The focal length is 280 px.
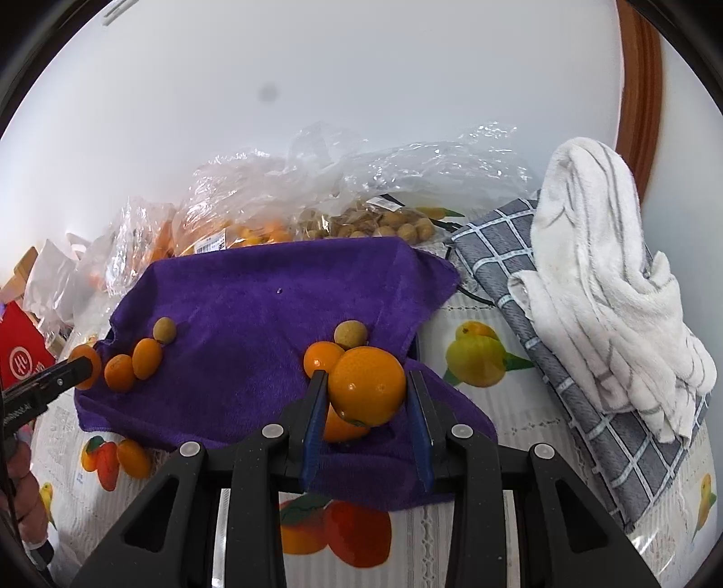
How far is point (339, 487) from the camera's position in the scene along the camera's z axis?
0.446ft

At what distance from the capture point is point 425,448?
0.070m

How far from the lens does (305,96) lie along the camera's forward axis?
0.895ft

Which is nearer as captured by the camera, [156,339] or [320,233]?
[156,339]

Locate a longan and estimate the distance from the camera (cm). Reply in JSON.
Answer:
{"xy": [164, 329], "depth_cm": 22.3}

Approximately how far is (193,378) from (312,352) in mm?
121

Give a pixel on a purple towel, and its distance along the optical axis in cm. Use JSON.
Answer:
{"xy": [253, 308], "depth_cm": 25.8}

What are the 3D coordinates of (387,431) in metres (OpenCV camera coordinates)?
(0.013, 0.076, 0.158)

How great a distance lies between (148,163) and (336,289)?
1.323 feet

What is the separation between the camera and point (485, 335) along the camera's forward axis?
0.734 feet

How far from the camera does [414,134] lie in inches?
12.31

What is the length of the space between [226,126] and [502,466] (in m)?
0.442

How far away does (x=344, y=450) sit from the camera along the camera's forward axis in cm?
15.1

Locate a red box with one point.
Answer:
(23, 362)

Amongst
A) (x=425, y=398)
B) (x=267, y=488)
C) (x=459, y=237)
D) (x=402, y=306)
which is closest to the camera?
(x=267, y=488)

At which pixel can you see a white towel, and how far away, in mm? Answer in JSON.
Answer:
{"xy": [601, 272], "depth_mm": 147}

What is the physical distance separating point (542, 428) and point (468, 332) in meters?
0.103

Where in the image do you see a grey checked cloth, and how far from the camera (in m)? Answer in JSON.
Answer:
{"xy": [518, 318], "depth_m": 0.195}

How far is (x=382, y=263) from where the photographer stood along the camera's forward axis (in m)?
0.260

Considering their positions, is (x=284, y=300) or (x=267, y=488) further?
(x=284, y=300)

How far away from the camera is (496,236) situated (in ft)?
0.806

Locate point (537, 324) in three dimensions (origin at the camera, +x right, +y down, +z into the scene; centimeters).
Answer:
(12.6, 1.2, 17.8)
